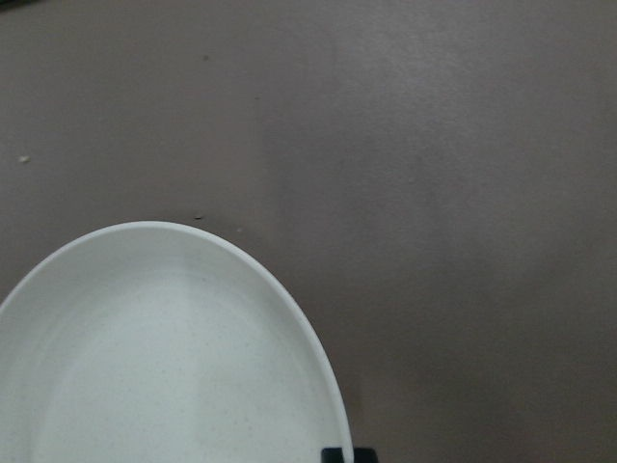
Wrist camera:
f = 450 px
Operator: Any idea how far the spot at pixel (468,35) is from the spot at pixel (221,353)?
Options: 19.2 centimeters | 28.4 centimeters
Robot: 19.2 centimeters
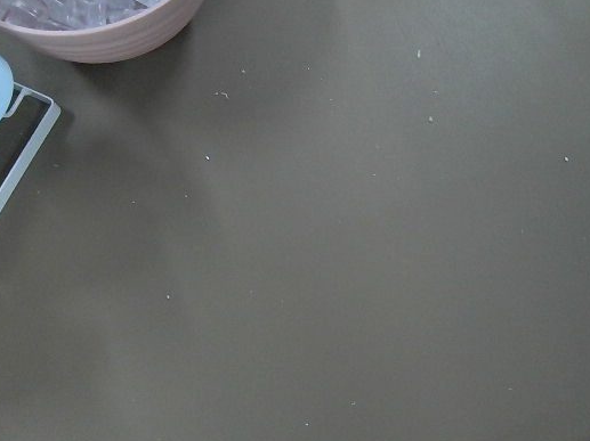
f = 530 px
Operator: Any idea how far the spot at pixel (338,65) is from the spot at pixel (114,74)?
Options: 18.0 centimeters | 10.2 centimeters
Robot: 18.0 centimeters
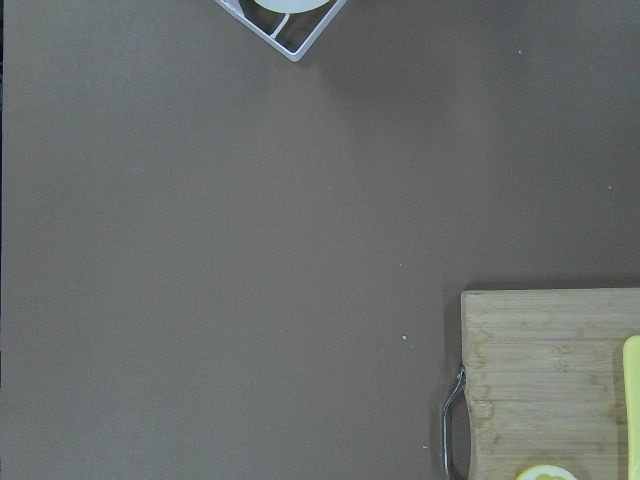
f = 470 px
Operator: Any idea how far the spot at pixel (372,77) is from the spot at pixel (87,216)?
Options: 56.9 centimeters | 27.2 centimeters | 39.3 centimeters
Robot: 27.2 centimeters
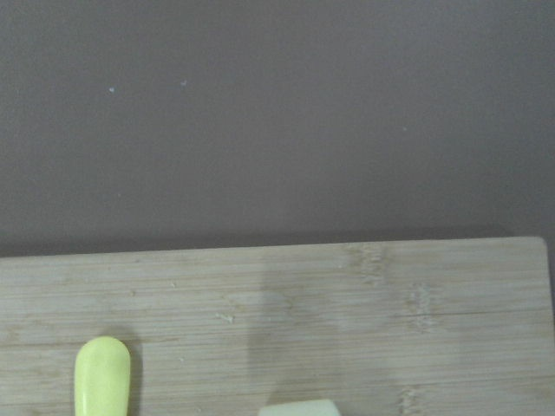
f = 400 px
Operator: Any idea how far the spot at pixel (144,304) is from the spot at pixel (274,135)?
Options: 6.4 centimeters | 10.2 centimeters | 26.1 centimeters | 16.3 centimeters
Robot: 10.2 centimeters
